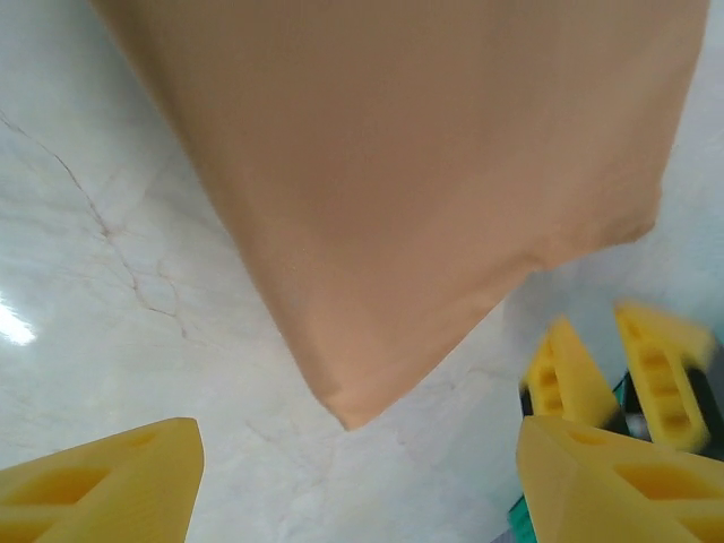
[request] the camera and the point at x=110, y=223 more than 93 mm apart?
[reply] yes
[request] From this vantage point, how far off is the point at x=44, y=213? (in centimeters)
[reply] 12.0 cm
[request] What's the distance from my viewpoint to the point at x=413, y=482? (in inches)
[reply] 14.2 in
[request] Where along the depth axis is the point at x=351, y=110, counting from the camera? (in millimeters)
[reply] 146 mm
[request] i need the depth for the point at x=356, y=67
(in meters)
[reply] 0.139 m
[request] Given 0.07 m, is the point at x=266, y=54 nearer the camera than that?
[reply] no
